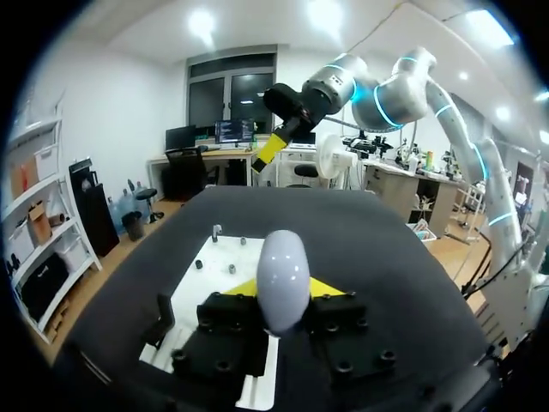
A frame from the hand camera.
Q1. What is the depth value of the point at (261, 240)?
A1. 0.35m

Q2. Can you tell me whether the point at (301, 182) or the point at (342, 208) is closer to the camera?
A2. The point at (342, 208)

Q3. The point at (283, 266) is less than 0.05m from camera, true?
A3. No

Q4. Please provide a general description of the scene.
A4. The wide-angle view shows a dark tabletop in a bright room, with a smooth, rounded object held in the foreground by a black gripper above a white plate. A robotic arm with glowing rings extends from the right side over the table. Desks with monitors, a chair and shelving are visible in the background.

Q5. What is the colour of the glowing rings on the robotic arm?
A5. The glowing rings on the robotic arm are light blue.

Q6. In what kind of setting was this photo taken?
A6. The photo was taken indoors, in a room that resembles a laboratory or workshop.

